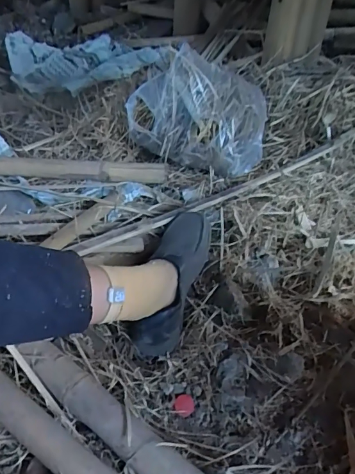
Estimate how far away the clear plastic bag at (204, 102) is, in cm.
89.9
